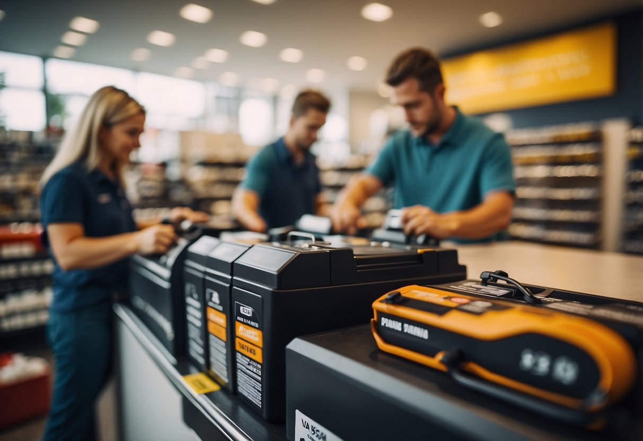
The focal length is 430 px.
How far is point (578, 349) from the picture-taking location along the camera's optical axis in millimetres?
415

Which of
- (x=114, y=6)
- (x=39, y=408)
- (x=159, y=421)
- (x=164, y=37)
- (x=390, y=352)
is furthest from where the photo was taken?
(x=164, y=37)

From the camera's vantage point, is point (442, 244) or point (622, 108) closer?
point (442, 244)

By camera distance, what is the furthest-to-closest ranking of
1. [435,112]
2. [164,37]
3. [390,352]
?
1. [164,37]
2. [435,112]
3. [390,352]

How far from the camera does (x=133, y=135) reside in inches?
69.0

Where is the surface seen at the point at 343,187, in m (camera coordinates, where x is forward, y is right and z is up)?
(10.80, 0.56, 0.83)

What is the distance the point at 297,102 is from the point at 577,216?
588cm

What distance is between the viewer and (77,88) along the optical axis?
9156 mm

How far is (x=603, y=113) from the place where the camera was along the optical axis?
21.8 ft

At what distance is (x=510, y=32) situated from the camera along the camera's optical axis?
7.18 metres

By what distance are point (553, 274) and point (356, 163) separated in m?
9.43

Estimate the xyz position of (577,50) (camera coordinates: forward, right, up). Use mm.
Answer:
(6660, 3971, 2643)

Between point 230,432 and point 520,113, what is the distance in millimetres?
8068

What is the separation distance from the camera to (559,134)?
6.70 m

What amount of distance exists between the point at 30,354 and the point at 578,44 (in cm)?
830

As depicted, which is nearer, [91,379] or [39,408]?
[91,379]

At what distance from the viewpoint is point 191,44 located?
7.79m

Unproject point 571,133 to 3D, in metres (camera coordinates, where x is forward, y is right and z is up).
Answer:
(6.60, 3.84, 1.34)

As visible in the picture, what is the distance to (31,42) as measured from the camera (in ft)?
24.8

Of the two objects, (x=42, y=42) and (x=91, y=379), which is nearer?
(x=91, y=379)

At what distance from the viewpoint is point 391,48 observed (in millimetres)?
8094

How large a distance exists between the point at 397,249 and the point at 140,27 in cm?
743

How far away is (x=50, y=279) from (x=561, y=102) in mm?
7718
